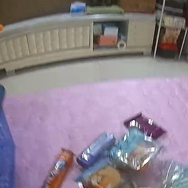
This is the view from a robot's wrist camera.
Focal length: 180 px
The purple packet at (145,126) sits 1.1 feet from the camera.
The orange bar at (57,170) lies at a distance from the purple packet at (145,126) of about 0.6 feet.
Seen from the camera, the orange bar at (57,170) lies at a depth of 0.9 feet.
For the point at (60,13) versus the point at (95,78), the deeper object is the point at (60,13).
